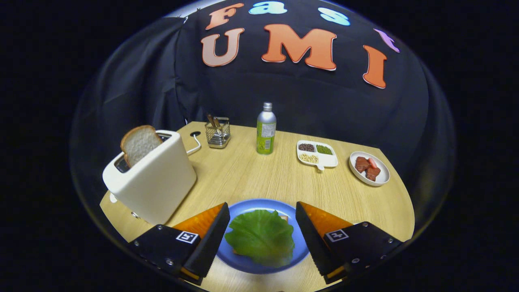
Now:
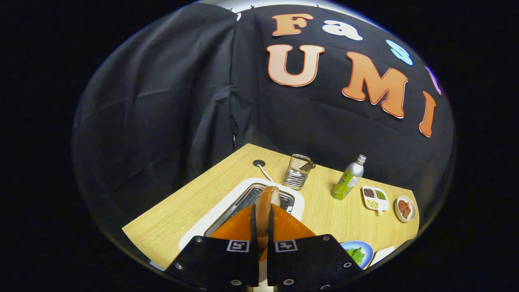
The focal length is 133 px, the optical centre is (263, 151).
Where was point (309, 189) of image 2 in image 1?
[233, 147]
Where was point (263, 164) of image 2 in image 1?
[198, 134]
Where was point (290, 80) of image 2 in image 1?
[219, 61]
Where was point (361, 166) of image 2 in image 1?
[269, 112]
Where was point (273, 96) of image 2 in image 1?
[209, 78]
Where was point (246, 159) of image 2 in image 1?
[185, 133]
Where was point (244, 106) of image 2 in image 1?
[190, 91]
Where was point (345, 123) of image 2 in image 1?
[272, 85]
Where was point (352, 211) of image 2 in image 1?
[280, 166]
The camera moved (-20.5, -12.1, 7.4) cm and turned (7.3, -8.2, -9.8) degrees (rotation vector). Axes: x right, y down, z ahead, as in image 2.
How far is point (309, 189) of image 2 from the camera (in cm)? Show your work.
Match in image 1: (233, 147)
Lens distortion: too large to triangulate
Depth ≈ 43.9 cm
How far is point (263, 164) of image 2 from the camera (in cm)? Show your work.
Match in image 1: (198, 134)
Lens distortion: too large to triangulate
Depth ≈ 53.7 cm
